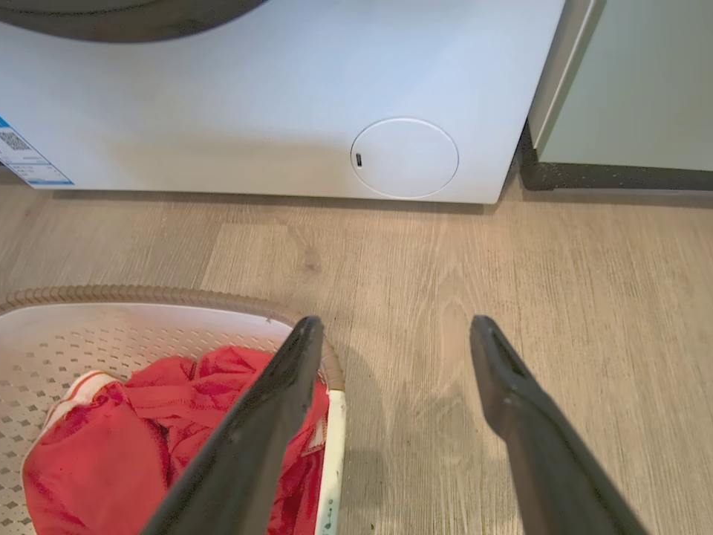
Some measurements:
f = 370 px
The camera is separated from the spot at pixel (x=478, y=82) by 29.0 cm.
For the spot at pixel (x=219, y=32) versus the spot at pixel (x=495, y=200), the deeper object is the spot at pixel (x=495, y=200).
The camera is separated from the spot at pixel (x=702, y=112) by 29.8 cm.
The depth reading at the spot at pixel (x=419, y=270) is 43.1 cm.
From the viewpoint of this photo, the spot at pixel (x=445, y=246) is 44.3 cm away.
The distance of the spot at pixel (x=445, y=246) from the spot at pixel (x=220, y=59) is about 29.6 cm.
